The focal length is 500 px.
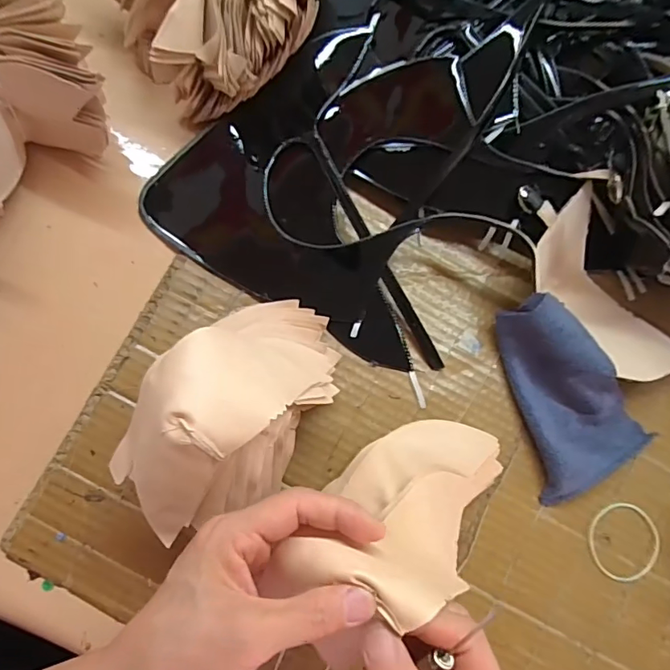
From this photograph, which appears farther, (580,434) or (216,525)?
(580,434)

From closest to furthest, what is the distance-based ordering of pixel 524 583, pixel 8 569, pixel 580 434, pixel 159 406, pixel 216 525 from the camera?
pixel 216 525 < pixel 159 406 < pixel 8 569 < pixel 524 583 < pixel 580 434

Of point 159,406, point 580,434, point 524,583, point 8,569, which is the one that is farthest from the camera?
point 580,434

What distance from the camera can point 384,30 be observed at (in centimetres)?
41.2

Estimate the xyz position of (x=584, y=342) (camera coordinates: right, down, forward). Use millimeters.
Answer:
(172, 10, 372)

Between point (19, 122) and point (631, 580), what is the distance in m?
0.56

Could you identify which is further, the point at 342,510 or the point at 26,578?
the point at 26,578

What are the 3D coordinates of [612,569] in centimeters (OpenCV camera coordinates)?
(20.3, 17.6, 36.9)

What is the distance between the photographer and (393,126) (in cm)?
39.8

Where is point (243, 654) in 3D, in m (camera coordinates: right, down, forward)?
(-0.037, 0.131, 0.183)

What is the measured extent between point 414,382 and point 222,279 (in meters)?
0.16

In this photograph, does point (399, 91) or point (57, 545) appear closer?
point (57, 545)

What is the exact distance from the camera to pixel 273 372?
0.964ft

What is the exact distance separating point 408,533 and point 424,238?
227mm

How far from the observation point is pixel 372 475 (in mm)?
318

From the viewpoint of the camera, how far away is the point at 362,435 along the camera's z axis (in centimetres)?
36.2

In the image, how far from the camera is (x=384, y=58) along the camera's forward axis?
0.41 m

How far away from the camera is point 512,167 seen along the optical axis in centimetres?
38.7

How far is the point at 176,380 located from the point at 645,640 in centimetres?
38.6

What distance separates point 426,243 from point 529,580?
0.862ft

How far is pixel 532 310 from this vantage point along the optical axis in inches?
14.46

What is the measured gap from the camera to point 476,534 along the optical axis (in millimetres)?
358

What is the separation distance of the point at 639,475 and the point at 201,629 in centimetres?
35.0
